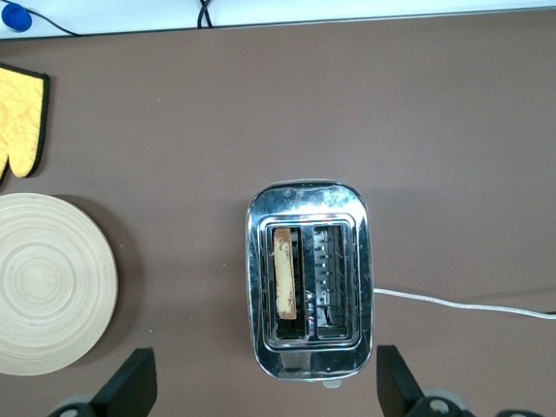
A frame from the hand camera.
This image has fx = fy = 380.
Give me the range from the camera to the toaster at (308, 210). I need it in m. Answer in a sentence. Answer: In this image, the depth of the toaster at (308, 210) is roughly 0.454 m.
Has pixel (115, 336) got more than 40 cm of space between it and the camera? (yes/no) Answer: yes
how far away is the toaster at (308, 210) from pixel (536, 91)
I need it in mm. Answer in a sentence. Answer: The distance of pixel (536, 91) from the toaster at (308, 210) is about 479 mm.
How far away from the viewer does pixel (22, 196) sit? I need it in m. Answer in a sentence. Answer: The camera is separated from pixel (22, 196) by 0.632 m.
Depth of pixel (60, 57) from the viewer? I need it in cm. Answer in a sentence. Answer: The range from the camera to pixel (60, 57) is 66.8 cm.
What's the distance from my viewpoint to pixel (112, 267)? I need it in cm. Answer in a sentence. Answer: From the viewpoint of this photo, pixel (112, 267) is 62.1 cm away.
